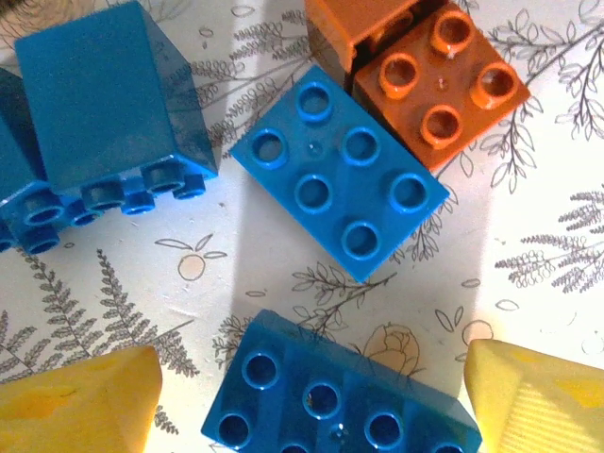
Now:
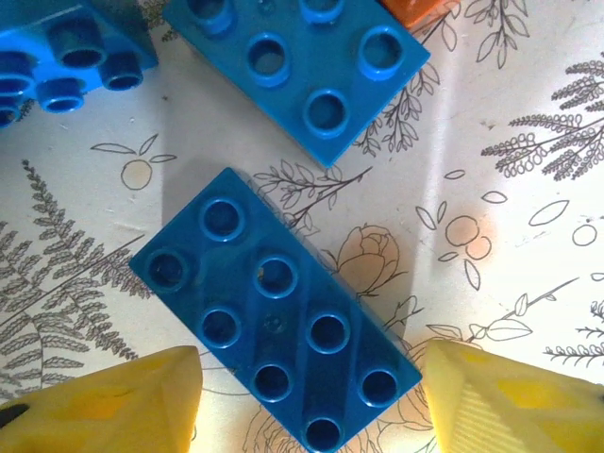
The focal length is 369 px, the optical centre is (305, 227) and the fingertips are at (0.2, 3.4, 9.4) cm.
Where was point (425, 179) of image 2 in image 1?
[444, 286]
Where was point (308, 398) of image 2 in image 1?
out of view
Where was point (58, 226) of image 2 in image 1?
[120, 308]
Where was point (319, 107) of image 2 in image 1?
[355, 233]
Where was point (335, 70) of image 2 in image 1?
[369, 202]
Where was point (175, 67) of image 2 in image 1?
[231, 179]
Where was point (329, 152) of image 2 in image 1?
[362, 271]
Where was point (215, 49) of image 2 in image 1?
[271, 182]
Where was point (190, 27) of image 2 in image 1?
[251, 164]
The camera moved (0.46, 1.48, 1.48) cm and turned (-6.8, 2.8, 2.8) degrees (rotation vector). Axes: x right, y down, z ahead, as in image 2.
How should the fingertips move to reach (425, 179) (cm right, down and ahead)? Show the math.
In image 1: (444, 286)
Lens distortion: small
Corrected for the turn = (444, 286) rotated by (6.8, -2.8, -2.8) degrees = (424, 235)
Parallax in y = 235 - 179 = 56 px
Pixels from centre = 235 - 227 = 8 px
Depth = (focal length × move down - pixels from centre × move ahead) / parallax = (369 × 1.48 - 8 × 1.48) / 56 = (546.12 - 11.84) / 56 = 534.28 / 56 = 9.5 cm
Right of the camera = (x - centre x) × depth / focal length = (425 - 305) × 9.5 / 369 = 3.1 cm
Down from the camera = (y - centre y) × depth / focal length = (179 - 227) × 9.5 / 369 = -1.2 cm
From the fingertips = (right, down, depth) - fingertips = (3.1, -1.2, 9.5) - (0.2, 3.4, 9.4) = (2.9, -4.6, 0.1) cm
Between the fingers? no
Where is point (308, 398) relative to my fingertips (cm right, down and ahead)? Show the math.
In image 1: out of view, so can't triangulate
Depth ≈ 8.9 cm
Right of the camera = (x - centre x) × depth / focal length = (308 - 305) × 8.9 / 369 = 0.1 cm
Down from the camera = (y - centre y) × depth / focal length = (398 - 227) × 8.9 / 369 = 4.1 cm
From the fingertips = (right, down, depth) - fingertips = (0.1, 4.1, 8.9) - (0.2, 3.4, 9.4) = (-0.1, 0.7, -0.5) cm
Between the fingers? yes
